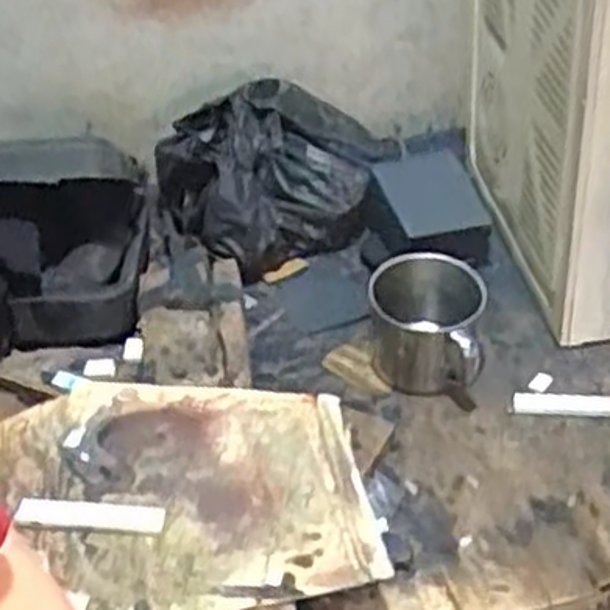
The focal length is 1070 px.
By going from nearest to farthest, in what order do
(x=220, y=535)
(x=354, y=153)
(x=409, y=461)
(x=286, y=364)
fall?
(x=220, y=535)
(x=409, y=461)
(x=286, y=364)
(x=354, y=153)

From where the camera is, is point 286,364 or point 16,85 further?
point 16,85

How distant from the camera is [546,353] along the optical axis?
0.818 metres

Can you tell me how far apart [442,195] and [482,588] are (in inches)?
14.50

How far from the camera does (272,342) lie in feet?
2.759

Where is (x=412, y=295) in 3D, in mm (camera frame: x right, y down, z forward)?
(82, -7, 814)

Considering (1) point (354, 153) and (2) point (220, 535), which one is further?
(1) point (354, 153)

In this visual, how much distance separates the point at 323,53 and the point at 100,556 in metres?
0.600

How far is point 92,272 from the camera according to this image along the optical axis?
80.9 centimetres

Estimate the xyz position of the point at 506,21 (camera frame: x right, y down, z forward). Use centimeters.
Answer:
(15.0, -21.1, 79.3)

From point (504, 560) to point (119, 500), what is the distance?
9.74 inches

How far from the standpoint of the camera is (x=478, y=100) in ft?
3.013

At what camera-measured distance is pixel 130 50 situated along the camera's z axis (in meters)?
1.004

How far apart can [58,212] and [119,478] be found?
0.225 metres

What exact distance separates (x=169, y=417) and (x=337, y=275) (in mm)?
246

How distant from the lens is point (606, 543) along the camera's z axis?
0.688 metres

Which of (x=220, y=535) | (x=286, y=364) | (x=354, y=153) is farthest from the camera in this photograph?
(x=354, y=153)

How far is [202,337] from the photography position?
0.793 m

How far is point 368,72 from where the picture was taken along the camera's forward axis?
1067mm

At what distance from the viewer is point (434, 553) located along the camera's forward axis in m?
0.686

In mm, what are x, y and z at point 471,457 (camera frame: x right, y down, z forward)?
(117, 107, 749)

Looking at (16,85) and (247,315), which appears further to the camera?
(16,85)

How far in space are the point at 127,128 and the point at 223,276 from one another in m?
0.256
